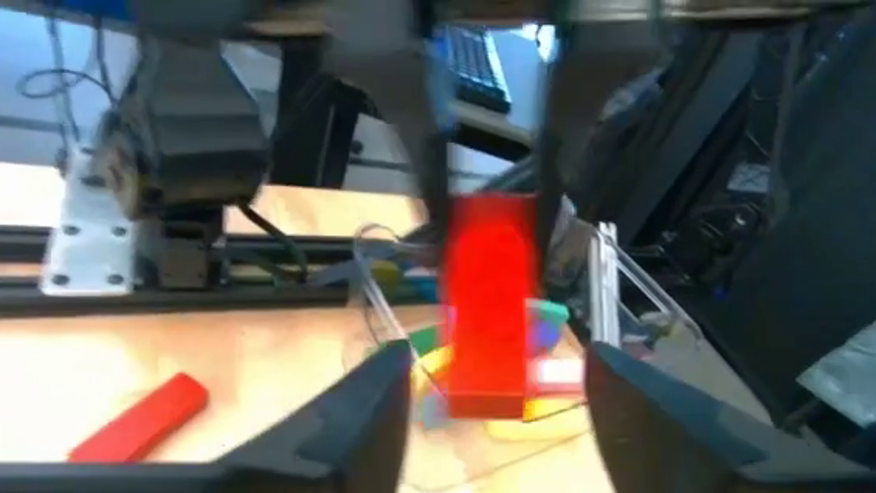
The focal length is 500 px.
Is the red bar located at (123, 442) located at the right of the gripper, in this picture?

nope

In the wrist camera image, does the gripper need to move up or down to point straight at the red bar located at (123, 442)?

down

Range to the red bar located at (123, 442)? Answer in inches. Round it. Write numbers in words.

eleven inches

